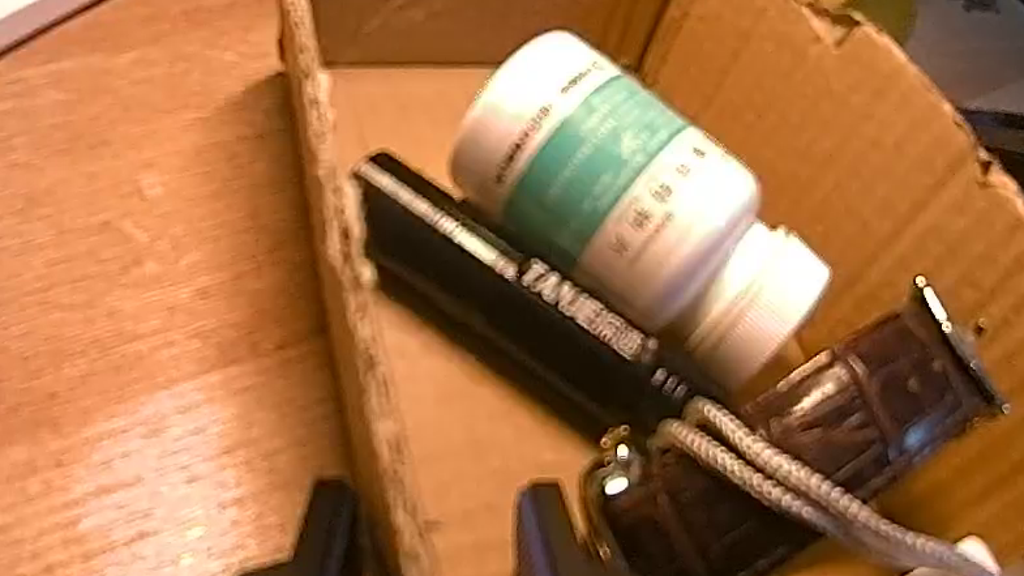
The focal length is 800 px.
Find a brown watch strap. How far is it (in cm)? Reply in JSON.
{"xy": [892, 392], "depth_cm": 10.9}
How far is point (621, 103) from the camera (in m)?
0.148
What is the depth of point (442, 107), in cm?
20.8
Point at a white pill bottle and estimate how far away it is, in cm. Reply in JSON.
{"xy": [566, 150], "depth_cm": 14.6}
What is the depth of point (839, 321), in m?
0.165
